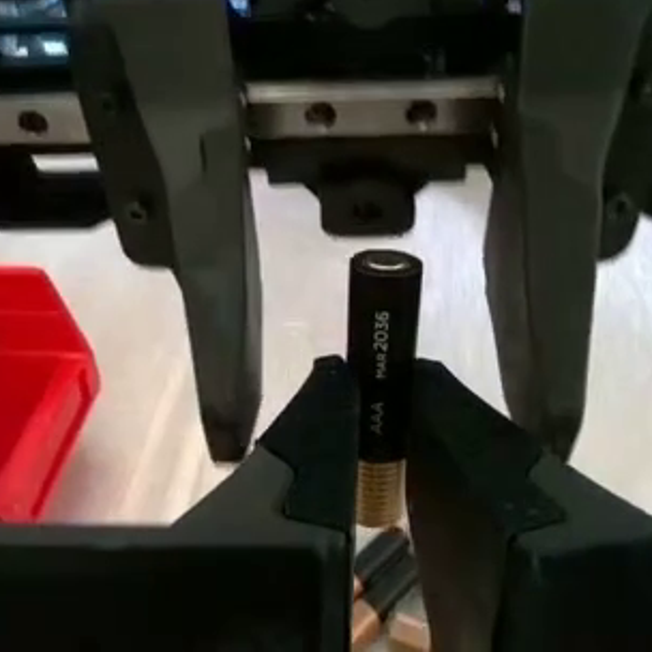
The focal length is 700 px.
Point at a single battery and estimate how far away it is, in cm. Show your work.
Pixel: (380, 384)
Endpoints: (376, 526), (386, 251)
Apparent size = √((386 - 376)² + (526 - 251)²) = 275 px
Real size ≈ 4.0 cm
Distance = focal length × real size / apparent size = 700 × 4.0 / 275 = 10.2 cm
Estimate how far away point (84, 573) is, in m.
0.035
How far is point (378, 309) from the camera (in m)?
0.095
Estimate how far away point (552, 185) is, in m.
0.104
